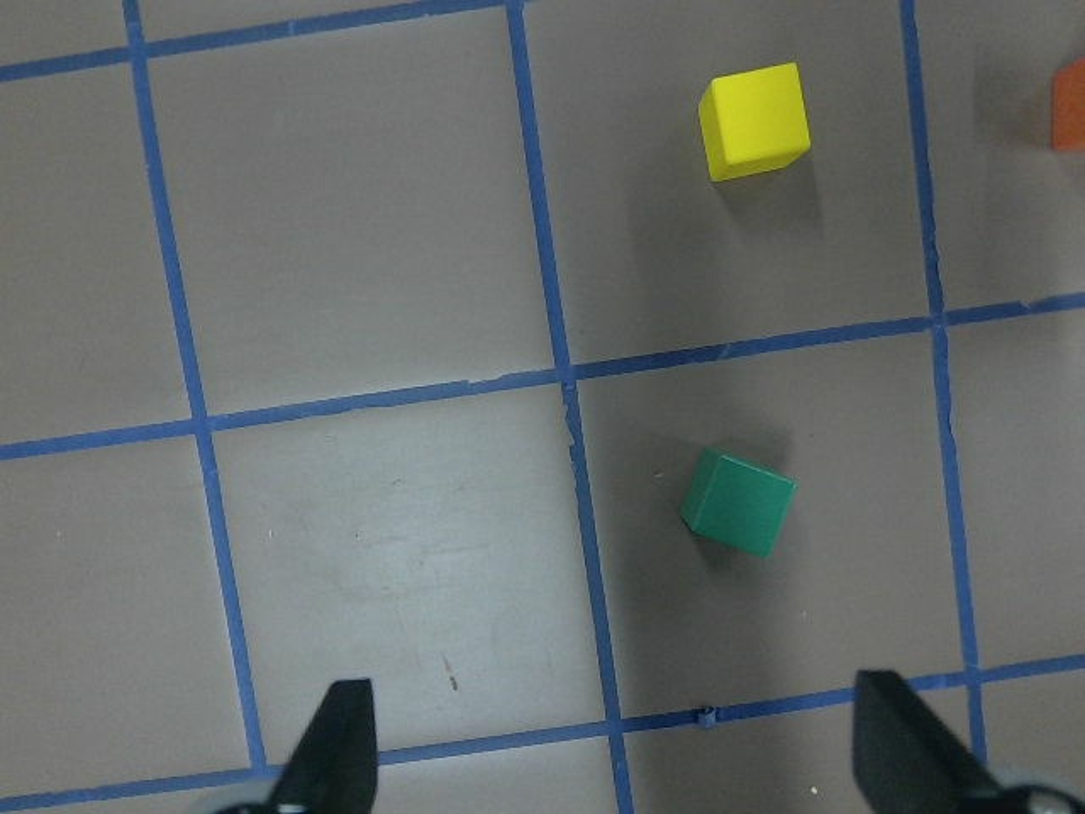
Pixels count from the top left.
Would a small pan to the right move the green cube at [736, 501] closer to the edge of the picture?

No.

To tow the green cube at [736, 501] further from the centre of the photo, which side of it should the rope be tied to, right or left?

Right.

